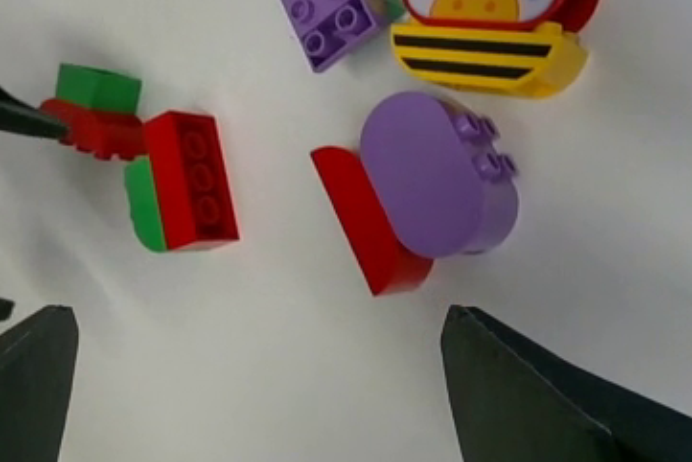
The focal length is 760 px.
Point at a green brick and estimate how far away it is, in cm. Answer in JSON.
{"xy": [100, 91], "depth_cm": 38.7}
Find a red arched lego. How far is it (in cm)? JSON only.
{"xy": [392, 269], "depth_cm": 28.0}
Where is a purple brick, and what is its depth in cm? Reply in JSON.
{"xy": [441, 179], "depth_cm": 26.6}
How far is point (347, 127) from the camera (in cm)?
32.6
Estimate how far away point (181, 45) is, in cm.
38.8
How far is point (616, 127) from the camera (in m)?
0.259
